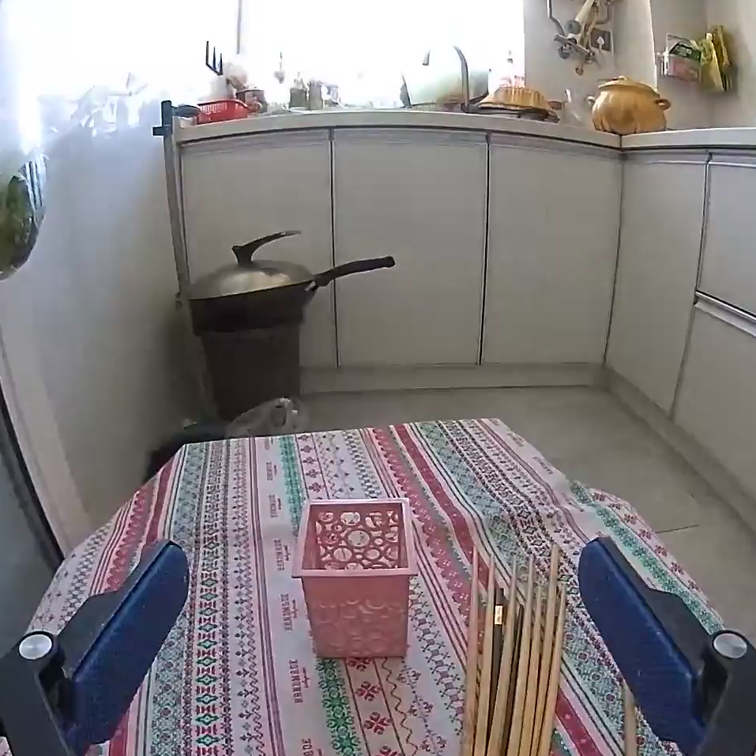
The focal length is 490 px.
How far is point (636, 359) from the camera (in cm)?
120.4
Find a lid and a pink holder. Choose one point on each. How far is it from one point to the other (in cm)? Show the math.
Lid: at (243, 277), depth ≈ 97.0 cm
Pink holder: at (357, 555), depth ≈ 36.2 cm
Gap in the image plane ≈ 48.0 cm
Depth gap = 97.0 - 36.2 = 60.8 cm
Total distance = sqrt(gap in the image plane^2 + depth gap^2) = sqrt(48.0^2 + 60.8^2) = 77.5 cm
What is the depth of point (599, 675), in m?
0.301
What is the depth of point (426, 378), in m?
1.389
